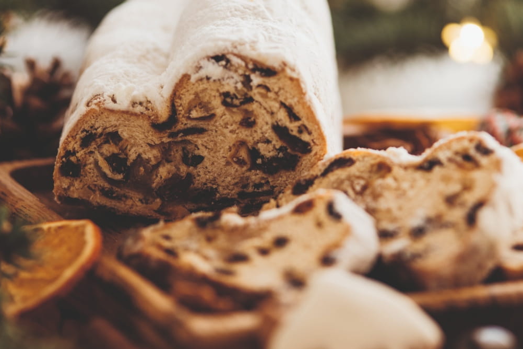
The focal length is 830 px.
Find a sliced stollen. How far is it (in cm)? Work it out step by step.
Pixel: (252, 252)
Endpoints: (126, 262), (375, 232)
Apparent size = sqrt((375 - 126)^2 + (262 - 232)^2) = 251 px
Real size: about 9.1 cm
Depth = focal length * real size / apparent size = 830 * 9.1 / 251 = 30.1 cm
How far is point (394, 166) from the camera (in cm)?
33.7
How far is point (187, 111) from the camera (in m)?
0.364
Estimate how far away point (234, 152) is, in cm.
37.8
